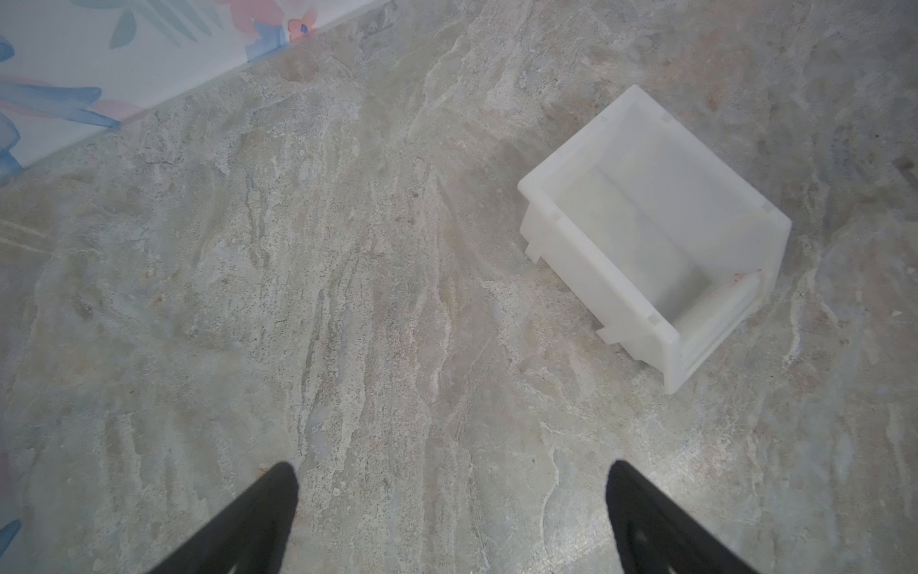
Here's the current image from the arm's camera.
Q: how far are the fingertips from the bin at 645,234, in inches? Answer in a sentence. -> From the end effector fingertips to the bin at 645,234 it is 10.9 in.
